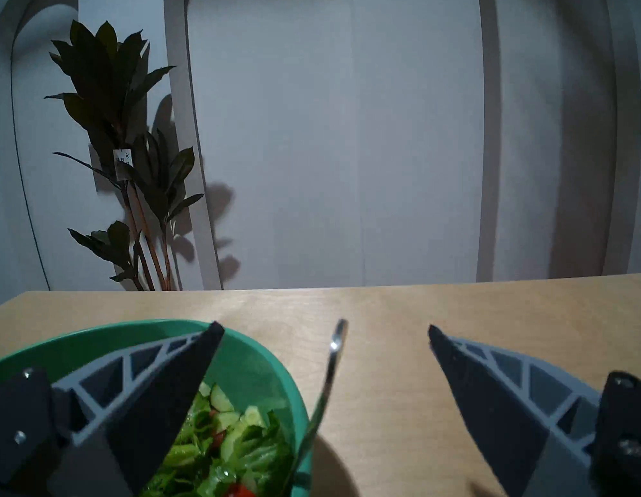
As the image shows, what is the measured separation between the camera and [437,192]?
1.286m

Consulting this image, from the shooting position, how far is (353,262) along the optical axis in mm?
1605

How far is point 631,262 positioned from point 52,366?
6.387 feet

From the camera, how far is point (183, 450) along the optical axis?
142mm

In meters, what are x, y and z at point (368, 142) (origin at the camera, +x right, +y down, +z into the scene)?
(0.195, -0.433, 1.261)

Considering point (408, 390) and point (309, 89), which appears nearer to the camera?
point (408, 390)

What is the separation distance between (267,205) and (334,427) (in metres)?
1.423

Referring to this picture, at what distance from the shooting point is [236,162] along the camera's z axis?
59.90 inches

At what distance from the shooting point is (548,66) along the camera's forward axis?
123.6 cm

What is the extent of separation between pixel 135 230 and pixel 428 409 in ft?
4.652

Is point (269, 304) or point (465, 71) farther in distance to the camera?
point (465, 71)

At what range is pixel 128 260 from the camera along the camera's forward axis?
4.181ft

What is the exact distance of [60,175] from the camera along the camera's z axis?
162.7 centimetres

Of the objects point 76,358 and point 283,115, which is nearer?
point 76,358

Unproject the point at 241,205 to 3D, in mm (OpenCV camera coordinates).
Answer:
(-404, -216, 1583)

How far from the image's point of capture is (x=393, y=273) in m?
1.415

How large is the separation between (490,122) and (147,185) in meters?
1.528
